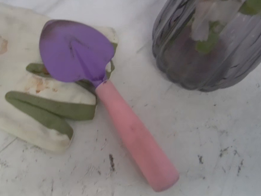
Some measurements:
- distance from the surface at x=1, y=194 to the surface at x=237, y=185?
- 21.7 centimeters.
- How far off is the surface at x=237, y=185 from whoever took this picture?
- 20.6 centimeters.
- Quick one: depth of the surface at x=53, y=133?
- 17.6 centimeters.
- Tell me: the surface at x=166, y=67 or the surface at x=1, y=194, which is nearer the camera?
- The surface at x=1, y=194.
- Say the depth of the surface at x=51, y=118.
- 18.5 centimeters.
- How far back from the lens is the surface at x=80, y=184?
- 17.6 centimeters.
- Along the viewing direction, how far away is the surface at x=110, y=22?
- 25.5 centimeters.
